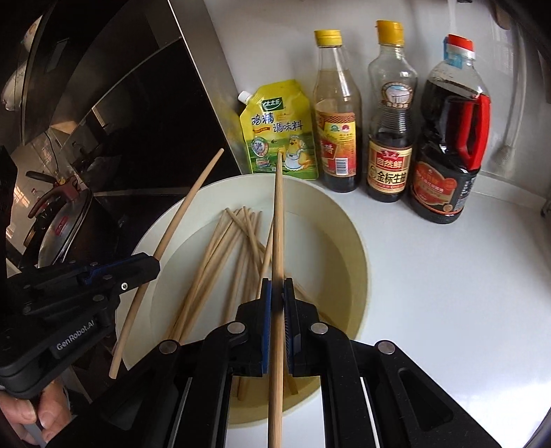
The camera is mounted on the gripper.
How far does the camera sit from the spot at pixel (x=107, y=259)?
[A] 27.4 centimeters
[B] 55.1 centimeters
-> A
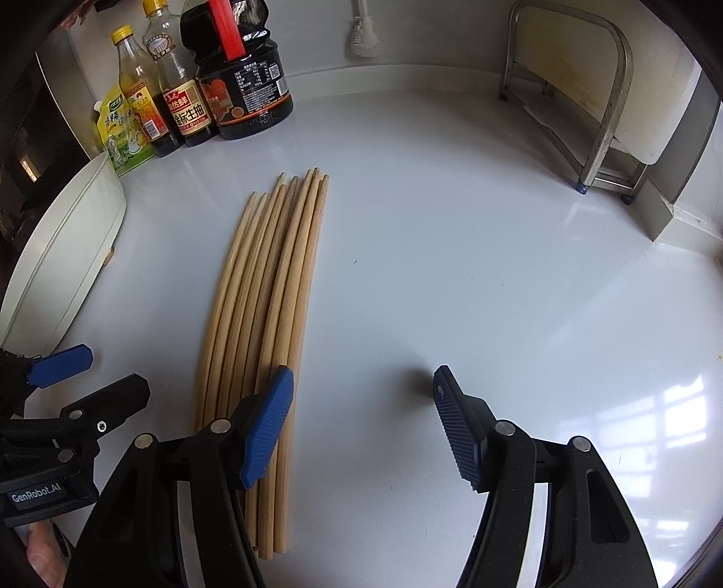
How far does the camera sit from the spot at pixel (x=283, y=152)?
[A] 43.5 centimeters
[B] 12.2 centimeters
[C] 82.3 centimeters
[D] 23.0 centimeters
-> D
